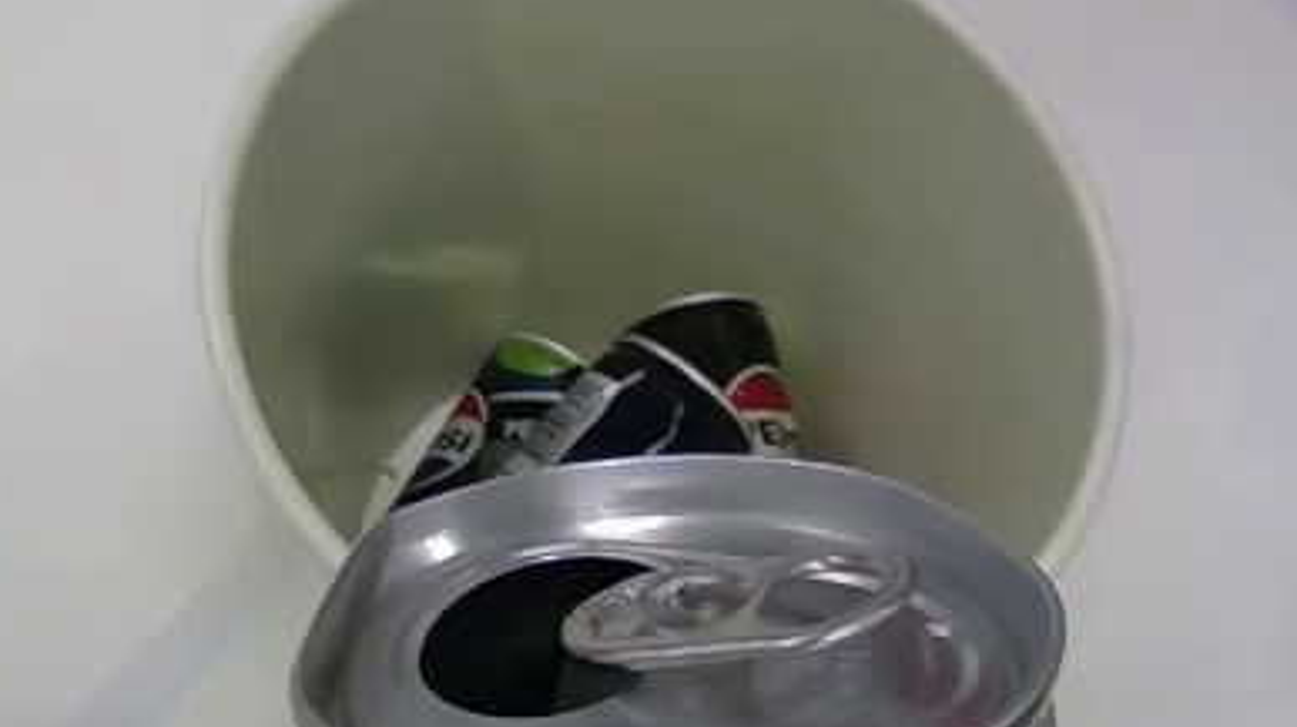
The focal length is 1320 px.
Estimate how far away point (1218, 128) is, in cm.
63.9
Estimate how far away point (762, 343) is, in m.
0.41
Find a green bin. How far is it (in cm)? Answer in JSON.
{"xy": [1030, 179], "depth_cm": 32.3}
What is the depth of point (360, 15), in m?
0.29
